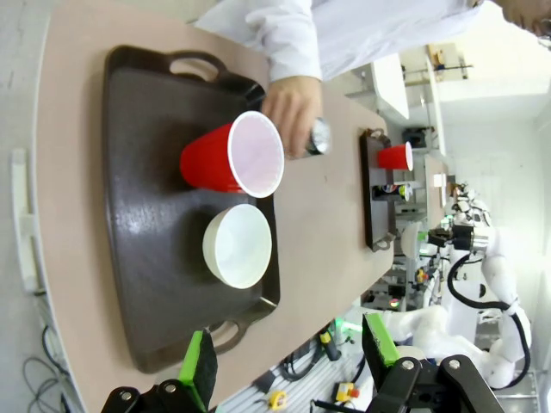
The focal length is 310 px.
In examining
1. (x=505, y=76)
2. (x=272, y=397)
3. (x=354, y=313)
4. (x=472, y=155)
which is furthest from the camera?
(x=472, y=155)

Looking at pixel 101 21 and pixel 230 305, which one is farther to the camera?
pixel 230 305

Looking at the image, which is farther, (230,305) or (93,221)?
(230,305)

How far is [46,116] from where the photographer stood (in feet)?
0.854

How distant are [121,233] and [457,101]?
4654 millimetres

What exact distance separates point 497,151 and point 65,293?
589.3 centimetres

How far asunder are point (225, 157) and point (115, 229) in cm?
15.5

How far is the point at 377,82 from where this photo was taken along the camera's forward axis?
4.130 ft

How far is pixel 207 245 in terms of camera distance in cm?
39.7

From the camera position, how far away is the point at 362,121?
967mm

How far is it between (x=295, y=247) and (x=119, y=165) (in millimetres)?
397

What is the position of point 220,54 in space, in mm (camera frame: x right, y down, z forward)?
(-81, -269, 480)

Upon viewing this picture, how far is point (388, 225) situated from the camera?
1.076 metres

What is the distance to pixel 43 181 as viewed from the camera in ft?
0.867

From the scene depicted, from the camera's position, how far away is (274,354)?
0.567 m

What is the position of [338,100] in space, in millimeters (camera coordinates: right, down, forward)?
(198, -320, 831)

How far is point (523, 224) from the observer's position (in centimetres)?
415.9

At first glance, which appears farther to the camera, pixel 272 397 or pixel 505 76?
pixel 505 76

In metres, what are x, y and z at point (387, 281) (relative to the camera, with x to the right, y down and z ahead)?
(1.041, 0.599, 2.554)

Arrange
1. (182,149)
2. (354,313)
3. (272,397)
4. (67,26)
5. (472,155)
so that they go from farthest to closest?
(472,155) → (354,313) → (272,397) → (182,149) → (67,26)

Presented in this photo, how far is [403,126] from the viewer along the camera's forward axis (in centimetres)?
460.7

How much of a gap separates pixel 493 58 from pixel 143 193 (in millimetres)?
5195

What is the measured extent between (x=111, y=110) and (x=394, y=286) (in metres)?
2.608
